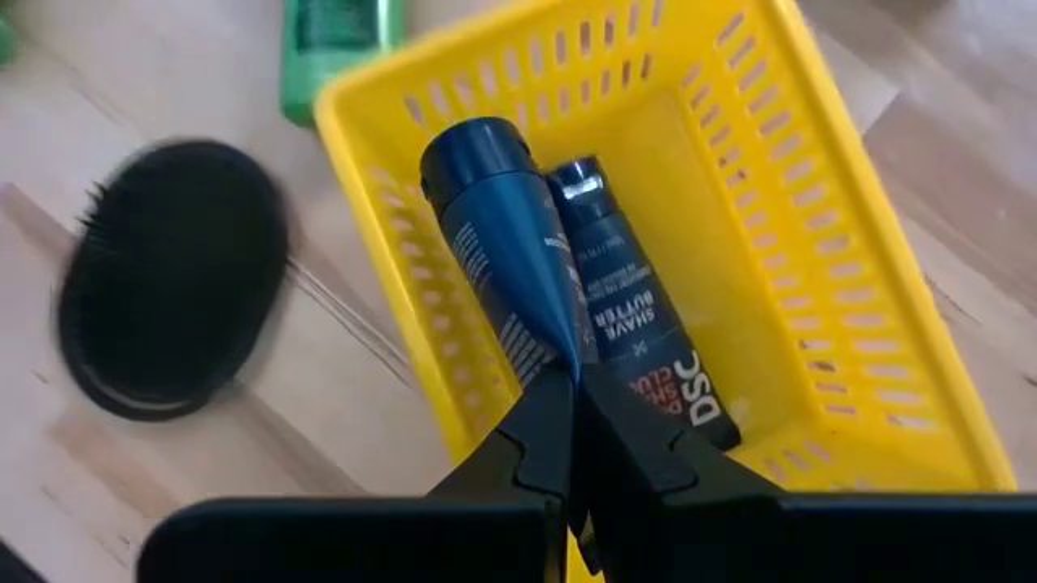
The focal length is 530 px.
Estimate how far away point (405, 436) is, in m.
0.18
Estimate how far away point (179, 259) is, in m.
0.18
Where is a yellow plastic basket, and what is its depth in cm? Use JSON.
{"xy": [671, 86], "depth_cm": 17.0}
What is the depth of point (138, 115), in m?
0.18
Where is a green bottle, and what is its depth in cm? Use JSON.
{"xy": [341, 31], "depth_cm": 15.6}
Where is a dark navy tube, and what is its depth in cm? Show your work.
Location: (483, 185)
Edges: (467, 277), (563, 230)
Apparent size = √((563 − 467)² + (277 − 230)²) = 107 px
Real size ≈ 2.4 cm
Distance from the camera = focal length × real size / apparent size = 530 × 2.4 / 107 = 11.9 cm
